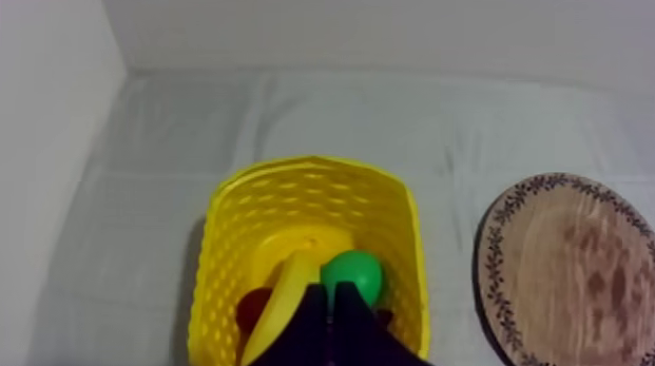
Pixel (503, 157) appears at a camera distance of 53 centimeters.
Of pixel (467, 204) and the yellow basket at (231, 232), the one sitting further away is pixel (467, 204).
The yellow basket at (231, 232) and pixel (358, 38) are 36 centimeters apart.
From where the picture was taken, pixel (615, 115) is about 60 centimeters away.
